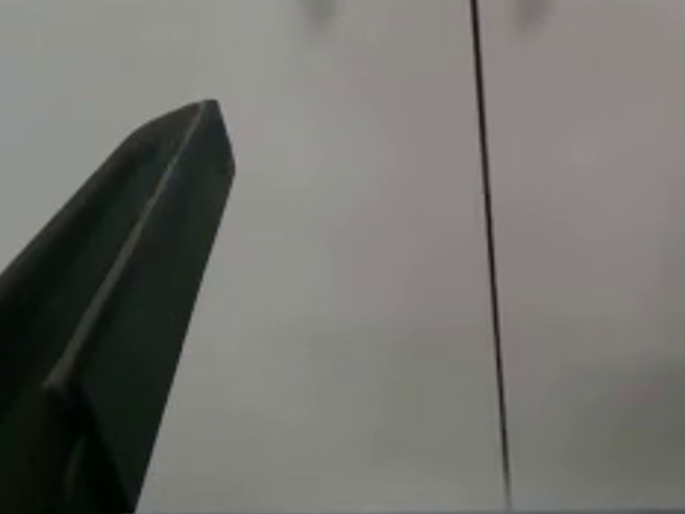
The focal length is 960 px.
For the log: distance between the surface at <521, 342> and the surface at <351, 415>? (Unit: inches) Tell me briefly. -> 5 inches
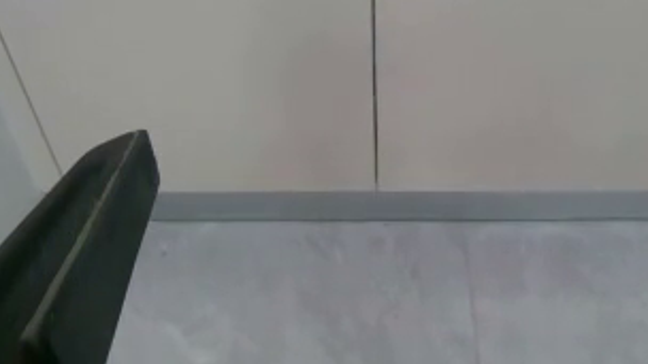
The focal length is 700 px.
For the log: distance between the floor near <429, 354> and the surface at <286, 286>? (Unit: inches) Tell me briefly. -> 8 inches
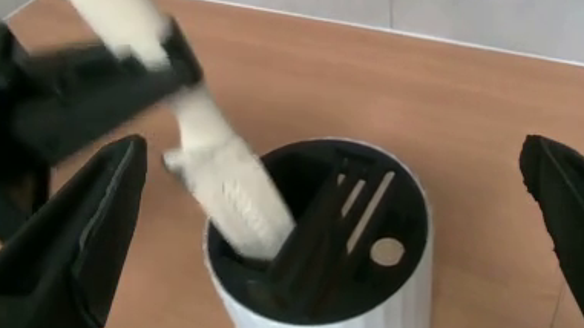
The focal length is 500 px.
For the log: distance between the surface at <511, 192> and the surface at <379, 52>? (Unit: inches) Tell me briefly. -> 12 inches
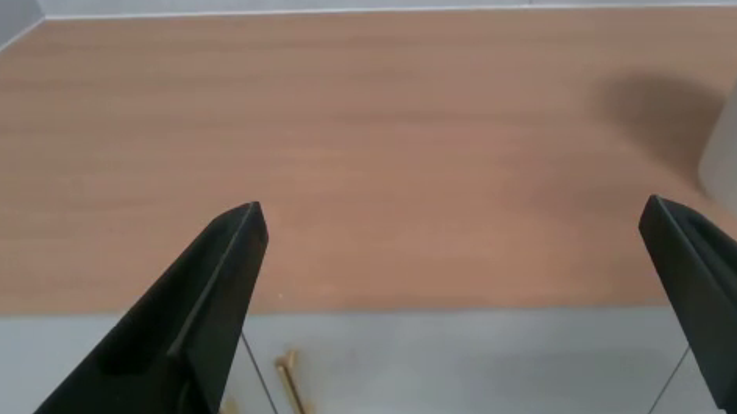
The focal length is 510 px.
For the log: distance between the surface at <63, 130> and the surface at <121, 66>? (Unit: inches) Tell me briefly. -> 6 inches
